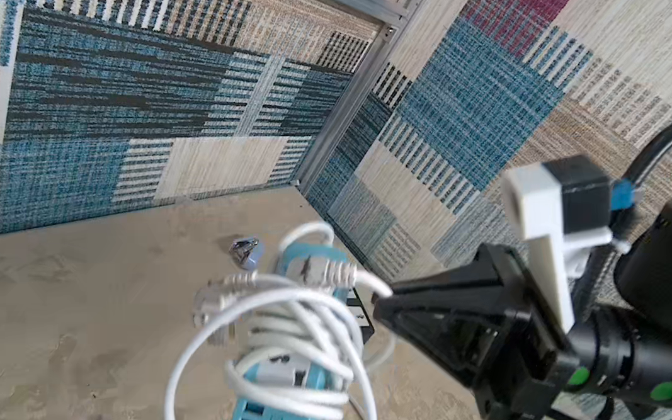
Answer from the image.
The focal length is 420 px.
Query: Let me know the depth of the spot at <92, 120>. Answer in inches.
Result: Roughly 18.7 inches.
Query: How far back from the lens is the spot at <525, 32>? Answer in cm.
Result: Its depth is about 66.1 centimetres.
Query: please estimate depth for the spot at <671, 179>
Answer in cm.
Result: It's about 58.5 centimetres away.
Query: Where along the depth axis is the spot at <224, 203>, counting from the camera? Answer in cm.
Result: It's roughly 71.6 centimetres from the lens.
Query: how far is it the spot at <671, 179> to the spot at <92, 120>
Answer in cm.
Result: Looks like 74.5 centimetres.
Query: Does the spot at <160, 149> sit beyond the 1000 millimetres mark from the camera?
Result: no
